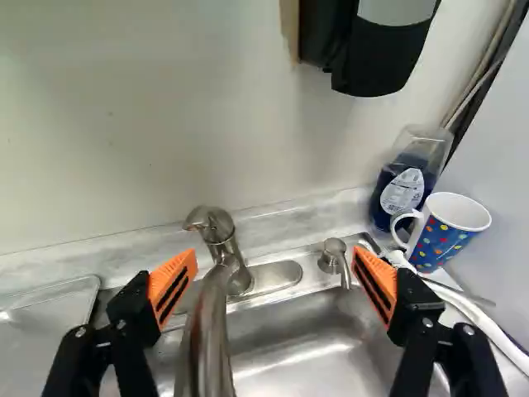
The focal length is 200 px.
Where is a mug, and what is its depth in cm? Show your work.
Pixel: (450, 218)
Edges: (425, 202), (458, 250)
Size in pixels = √((458 − 425)² + (250 − 202)²) = 58 px
Actual size ≈ 9.4 cm
Depth = focal length × actual size ÷ size in pixels = 200 × 9.4 ÷ 58 = 32.4 cm
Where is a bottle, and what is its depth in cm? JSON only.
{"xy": [408, 177], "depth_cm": 33.5}
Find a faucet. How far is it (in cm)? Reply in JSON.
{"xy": [204, 375], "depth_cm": 12.8}
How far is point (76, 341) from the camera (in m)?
0.092
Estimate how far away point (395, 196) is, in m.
0.368
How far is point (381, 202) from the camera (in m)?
0.396
